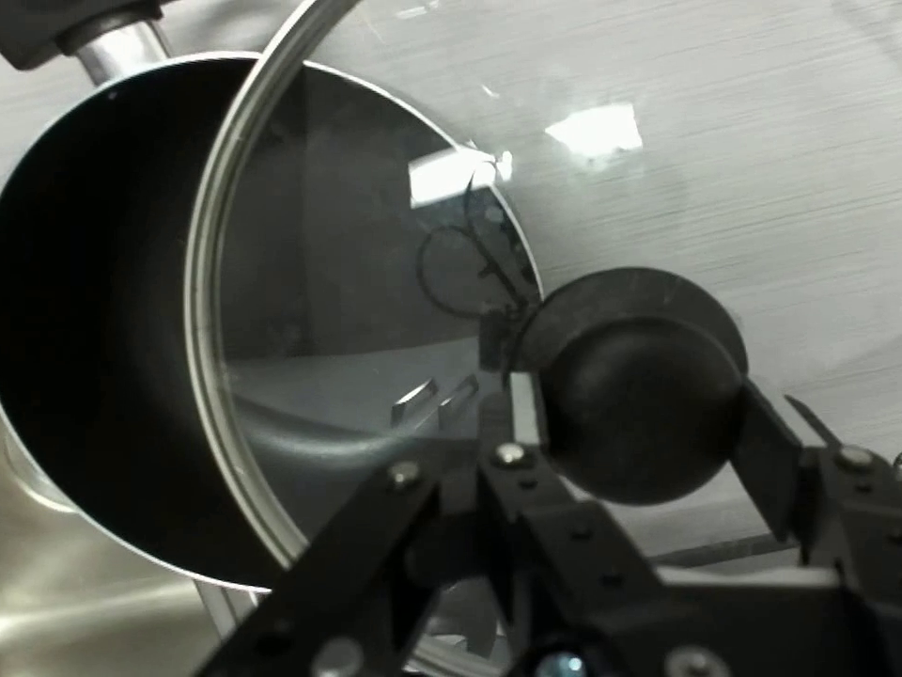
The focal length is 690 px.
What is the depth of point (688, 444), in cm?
15.2
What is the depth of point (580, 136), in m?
0.37
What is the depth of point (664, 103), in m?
0.36
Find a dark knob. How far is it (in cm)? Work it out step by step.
Pixel: (643, 400)
Edges: (607, 270), (676, 499)
Apparent span = sqrt((676 - 607)**2 + (499 - 270)**2) = 239 px
Real span ~ 5.7 cm
Distance = focal length * real span / apparent span = 690 * 5.7 / 239 = 16.5 cm
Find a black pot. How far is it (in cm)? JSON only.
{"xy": [112, 319], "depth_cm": 38.0}
